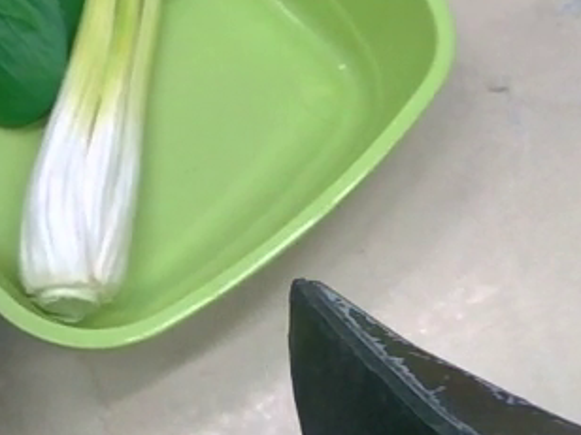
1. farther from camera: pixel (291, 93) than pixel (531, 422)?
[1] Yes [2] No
1
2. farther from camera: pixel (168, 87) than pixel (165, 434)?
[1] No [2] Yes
2
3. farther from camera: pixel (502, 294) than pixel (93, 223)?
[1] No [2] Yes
2
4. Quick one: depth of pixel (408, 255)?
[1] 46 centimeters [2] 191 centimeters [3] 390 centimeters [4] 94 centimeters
1
